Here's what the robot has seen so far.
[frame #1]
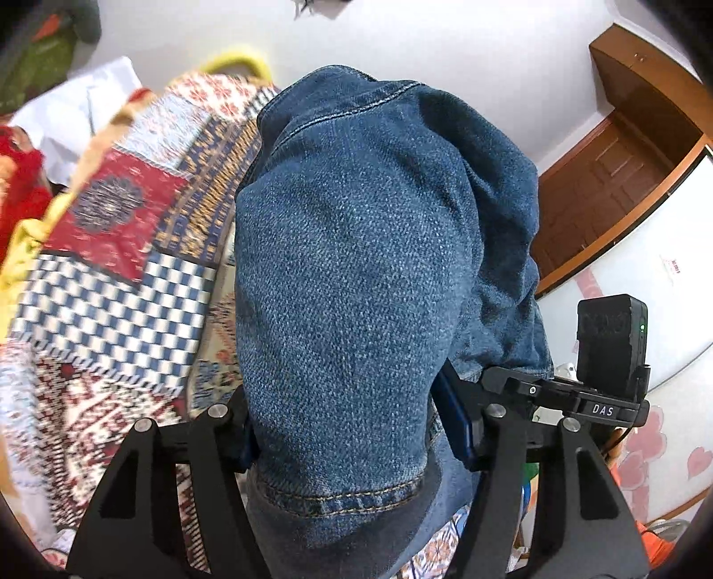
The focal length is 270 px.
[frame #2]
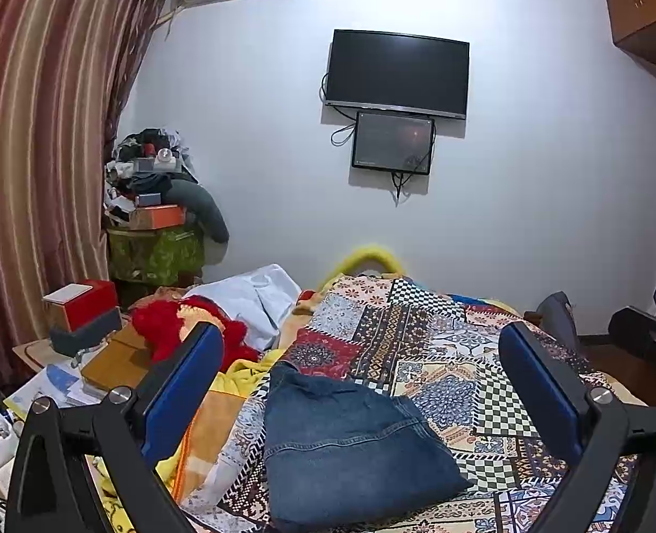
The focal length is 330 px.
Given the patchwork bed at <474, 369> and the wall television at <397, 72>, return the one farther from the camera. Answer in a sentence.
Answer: When the patchwork bed at <474, 369> and the wall television at <397, 72> are compared by camera distance, the farther is the wall television.
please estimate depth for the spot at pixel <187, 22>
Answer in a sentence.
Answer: The depth at the spot at pixel <187, 22> is 1594 mm.
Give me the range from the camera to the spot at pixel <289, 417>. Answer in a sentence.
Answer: The distance from the camera to the spot at pixel <289, 417> is 453 mm.
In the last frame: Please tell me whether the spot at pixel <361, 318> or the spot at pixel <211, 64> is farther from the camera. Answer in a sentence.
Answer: Comparing the spot at pixel <361, 318> with the spot at pixel <211, 64>, the object at greater depth is the spot at pixel <211, 64>.
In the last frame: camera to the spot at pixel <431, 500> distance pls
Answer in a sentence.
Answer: The depth of the spot at pixel <431, 500> is 305 mm.
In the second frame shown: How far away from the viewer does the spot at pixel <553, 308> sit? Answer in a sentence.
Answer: The image puts the spot at pixel <553, 308> at a depth of 1531 mm.
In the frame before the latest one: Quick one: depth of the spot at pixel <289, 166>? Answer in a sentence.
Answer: In camera coordinates, the spot at pixel <289, 166> has a depth of 85 mm.
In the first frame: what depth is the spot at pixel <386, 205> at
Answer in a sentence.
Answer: The estimated depth of the spot at pixel <386, 205> from the camera is 78 mm.
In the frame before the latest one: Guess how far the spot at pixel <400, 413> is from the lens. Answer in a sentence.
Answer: The spot at pixel <400, 413> has a depth from the camera of 70 mm.
